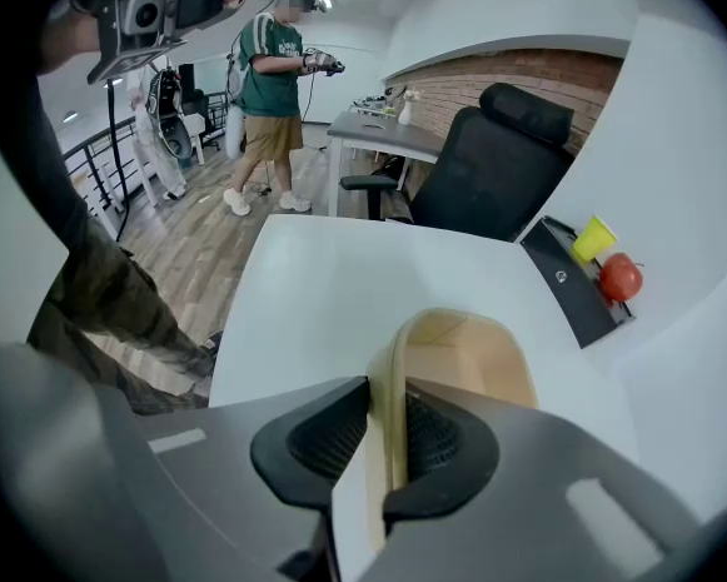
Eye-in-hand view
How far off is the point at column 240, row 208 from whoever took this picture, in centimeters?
139.5 cm
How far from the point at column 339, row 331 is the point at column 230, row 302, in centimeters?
108.3 cm
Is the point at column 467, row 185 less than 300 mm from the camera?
no
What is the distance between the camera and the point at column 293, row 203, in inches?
61.3 in
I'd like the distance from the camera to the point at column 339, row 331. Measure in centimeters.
16.7 cm
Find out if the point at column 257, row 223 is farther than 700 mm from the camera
yes
